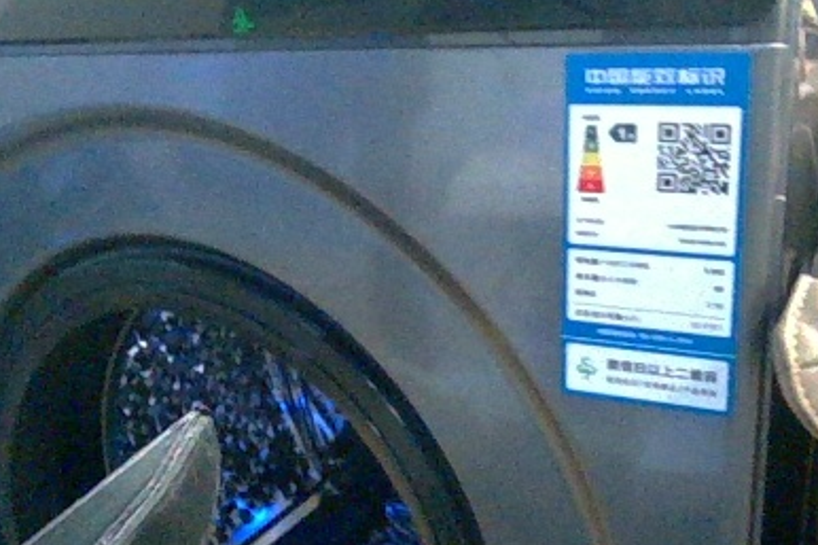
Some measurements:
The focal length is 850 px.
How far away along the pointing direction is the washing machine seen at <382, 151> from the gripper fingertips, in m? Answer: 0.23 m
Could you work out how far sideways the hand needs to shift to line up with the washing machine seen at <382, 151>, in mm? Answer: Left by 44 mm
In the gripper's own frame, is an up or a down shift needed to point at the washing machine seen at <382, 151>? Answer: Down
